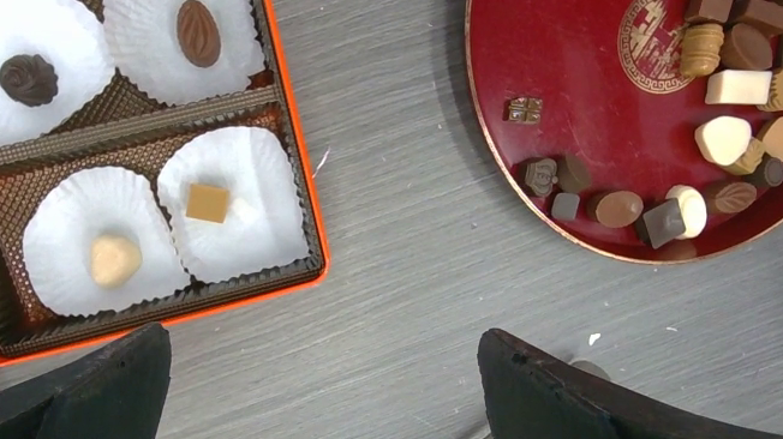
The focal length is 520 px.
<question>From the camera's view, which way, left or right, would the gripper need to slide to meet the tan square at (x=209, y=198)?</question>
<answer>left</answer>
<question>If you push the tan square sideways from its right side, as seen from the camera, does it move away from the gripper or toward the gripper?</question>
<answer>away from the gripper</answer>
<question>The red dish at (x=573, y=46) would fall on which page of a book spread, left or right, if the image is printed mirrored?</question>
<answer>left</answer>
